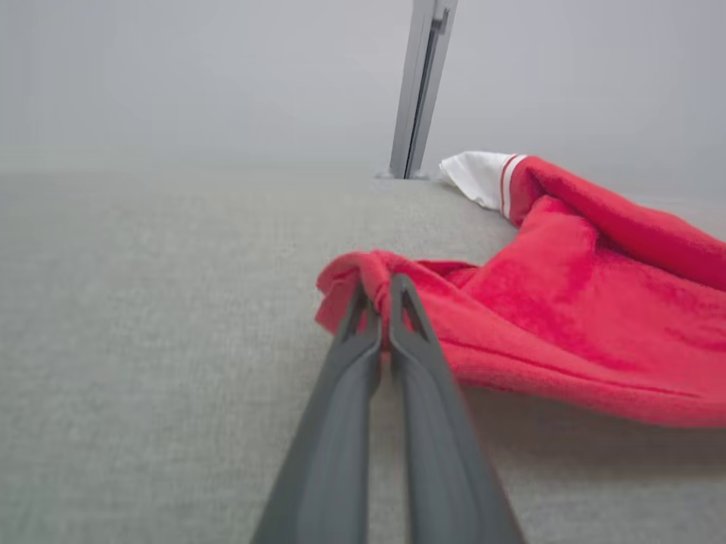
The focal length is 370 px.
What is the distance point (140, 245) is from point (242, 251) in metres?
0.062

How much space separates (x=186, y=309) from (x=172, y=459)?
0.077m

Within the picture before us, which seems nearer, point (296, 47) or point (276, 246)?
point (276, 246)

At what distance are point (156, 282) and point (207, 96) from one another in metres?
0.477

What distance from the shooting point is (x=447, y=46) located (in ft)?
1.866

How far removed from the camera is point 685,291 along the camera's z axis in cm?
21.3

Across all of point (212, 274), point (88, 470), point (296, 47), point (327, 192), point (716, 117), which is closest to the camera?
point (88, 470)

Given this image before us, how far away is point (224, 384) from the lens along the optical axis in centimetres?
16.7

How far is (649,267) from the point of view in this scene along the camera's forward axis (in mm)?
234

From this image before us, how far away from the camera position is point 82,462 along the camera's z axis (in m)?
0.141

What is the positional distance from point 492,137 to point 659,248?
0.500 metres

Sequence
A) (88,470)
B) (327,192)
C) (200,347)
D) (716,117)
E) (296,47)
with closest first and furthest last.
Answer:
(88,470), (200,347), (327,192), (296,47), (716,117)

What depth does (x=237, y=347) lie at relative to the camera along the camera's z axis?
0.182 m

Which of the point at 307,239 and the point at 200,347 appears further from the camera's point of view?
the point at 307,239

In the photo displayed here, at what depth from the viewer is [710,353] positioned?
7.21 inches

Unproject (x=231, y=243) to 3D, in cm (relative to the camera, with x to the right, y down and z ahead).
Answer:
(-8.3, -1.9, 24.4)

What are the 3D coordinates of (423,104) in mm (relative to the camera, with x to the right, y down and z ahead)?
(106, -291, 627)

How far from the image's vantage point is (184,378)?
0.551 feet

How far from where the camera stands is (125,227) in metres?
0.253

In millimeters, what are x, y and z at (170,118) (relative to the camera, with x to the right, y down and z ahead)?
(-303, -244, 597)

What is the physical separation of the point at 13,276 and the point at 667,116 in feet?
3.087

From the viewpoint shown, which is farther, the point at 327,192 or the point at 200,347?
the point at 327,192

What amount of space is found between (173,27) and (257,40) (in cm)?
11.3
